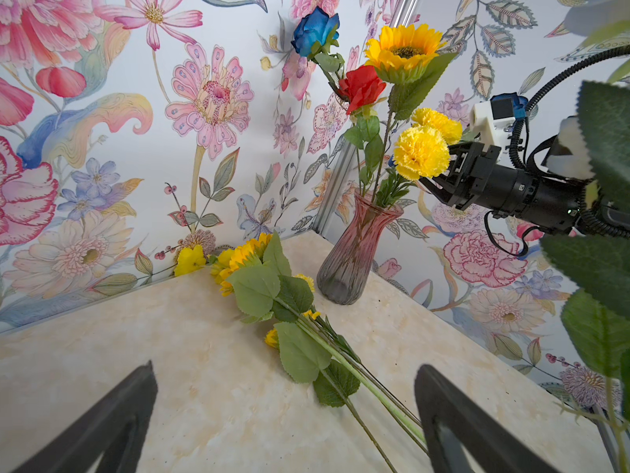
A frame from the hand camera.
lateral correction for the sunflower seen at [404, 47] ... Right
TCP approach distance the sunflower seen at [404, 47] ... 12.6 in
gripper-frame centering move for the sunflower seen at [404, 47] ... Right 5.7 in, up 5.0 in
